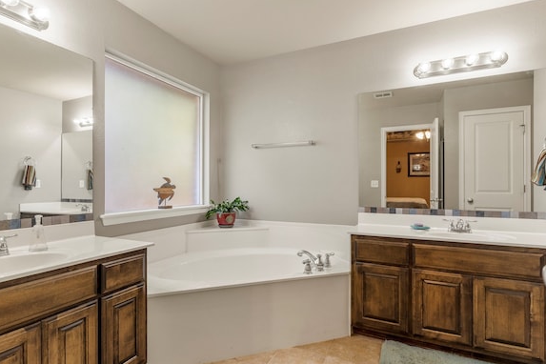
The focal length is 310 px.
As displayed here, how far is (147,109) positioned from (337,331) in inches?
98.2

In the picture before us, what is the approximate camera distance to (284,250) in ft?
10.2

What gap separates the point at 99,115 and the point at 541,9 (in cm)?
336

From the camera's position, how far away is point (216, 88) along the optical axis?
3.53m

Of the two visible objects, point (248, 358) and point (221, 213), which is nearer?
point (248, 358)

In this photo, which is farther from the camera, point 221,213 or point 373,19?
point 221,213

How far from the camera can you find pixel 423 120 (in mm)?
2699

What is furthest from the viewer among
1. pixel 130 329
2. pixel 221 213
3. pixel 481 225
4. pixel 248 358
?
pixel 221 213

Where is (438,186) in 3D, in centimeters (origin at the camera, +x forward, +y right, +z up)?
(266, 141, -4)

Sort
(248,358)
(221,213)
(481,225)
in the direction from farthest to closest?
(221,213) > (481,225) > (248,358)

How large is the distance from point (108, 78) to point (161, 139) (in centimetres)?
71

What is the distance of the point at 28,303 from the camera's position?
4.21 ft

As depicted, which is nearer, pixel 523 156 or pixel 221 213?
pixel 523 156

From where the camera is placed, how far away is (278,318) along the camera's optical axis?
7.41 feet

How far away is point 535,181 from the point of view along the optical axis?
2.35 metres

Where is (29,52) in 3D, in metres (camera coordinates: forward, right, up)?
(1.76, -1.42, 0.75)

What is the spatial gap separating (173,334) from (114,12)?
235 cm

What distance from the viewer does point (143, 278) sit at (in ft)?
6.09

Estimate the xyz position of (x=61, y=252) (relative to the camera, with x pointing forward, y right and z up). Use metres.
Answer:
(1.63, -1.15, -0.39)

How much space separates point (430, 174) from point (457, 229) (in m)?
0.50

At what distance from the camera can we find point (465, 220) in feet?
8.34

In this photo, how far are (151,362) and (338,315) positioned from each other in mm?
1400

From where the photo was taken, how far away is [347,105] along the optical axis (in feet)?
9.79
